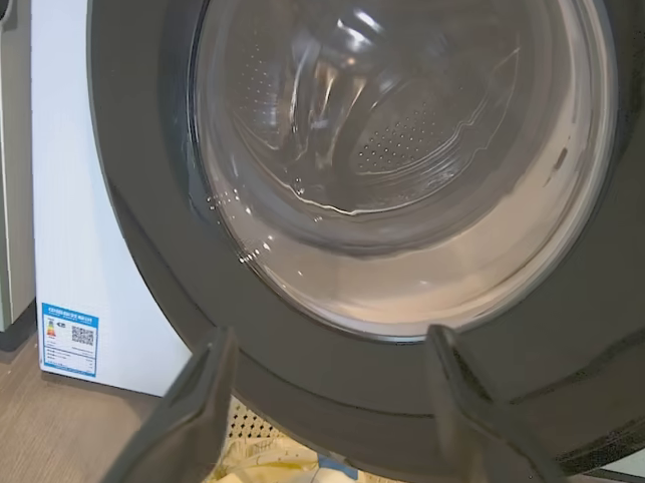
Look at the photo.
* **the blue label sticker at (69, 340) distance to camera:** 60.3 centimetres
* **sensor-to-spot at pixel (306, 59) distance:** 43.9 centimetres
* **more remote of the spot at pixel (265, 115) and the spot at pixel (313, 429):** The spot at pixel (265, 115)
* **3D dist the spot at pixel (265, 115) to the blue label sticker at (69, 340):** 38.1 centimetres
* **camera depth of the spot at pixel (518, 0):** 39.5 centimetres
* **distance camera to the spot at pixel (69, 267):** 54.1 centimetres
